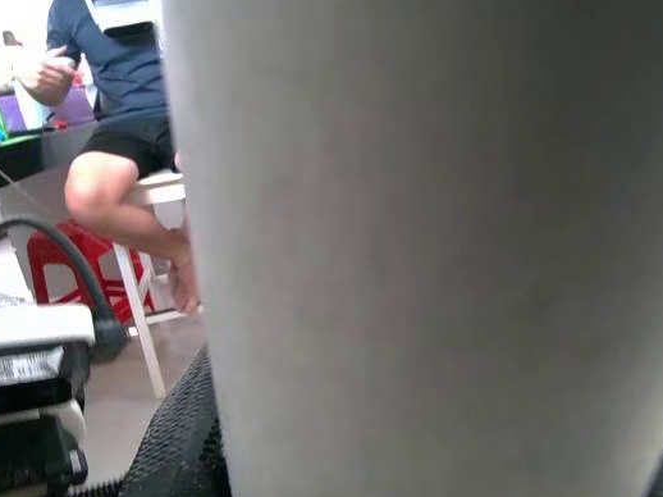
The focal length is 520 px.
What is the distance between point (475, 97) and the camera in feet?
0.124

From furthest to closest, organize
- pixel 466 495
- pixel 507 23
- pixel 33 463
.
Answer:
pixel 33 463, pixel 466 495, pixel 507 23

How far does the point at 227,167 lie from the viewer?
1.84 inches

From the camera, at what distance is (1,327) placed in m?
0.186

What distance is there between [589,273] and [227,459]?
47mm

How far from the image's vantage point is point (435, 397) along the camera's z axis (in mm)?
50

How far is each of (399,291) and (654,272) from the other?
22 millimetres

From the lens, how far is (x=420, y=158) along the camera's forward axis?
4.0cm

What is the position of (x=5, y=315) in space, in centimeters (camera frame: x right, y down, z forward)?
(-11.9, 2.5, 19.0)

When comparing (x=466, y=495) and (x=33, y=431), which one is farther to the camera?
(x=33, y=431)

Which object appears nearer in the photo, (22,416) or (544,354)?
(544,354)

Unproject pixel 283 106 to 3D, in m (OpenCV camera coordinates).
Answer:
(-0.004, -0.011, 0.041)

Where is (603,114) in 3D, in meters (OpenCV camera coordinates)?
(0.020, -0.010, 0.038)

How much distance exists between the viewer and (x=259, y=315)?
5.1cm

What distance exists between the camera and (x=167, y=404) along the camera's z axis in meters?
0.072

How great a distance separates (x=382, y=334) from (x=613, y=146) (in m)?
0.025

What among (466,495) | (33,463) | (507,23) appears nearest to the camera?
(507,23)

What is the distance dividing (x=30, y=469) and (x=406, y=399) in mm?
200

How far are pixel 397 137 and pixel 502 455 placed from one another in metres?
0.035

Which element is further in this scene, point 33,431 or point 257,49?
point 33,431

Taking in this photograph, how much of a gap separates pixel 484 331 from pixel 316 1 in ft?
0.100

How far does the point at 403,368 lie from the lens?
49mm

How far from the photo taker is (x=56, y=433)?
0.207 metres
